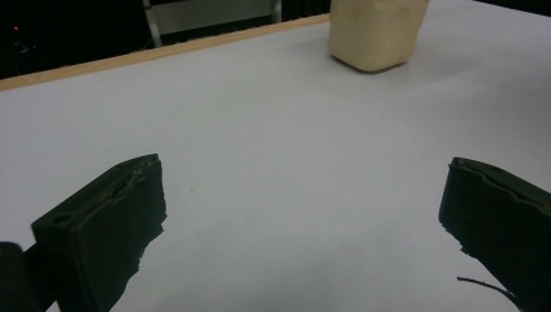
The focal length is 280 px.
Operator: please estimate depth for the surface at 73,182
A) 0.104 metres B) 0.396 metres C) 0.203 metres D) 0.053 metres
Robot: C
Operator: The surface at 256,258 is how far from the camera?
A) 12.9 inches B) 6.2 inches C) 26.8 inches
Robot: B
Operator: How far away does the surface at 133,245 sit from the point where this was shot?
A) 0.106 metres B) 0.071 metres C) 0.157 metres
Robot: B
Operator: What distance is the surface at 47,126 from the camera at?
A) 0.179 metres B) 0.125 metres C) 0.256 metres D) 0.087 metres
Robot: C
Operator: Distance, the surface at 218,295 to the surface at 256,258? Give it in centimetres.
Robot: 2.7 centimetres.
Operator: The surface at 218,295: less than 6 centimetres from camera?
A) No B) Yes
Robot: A
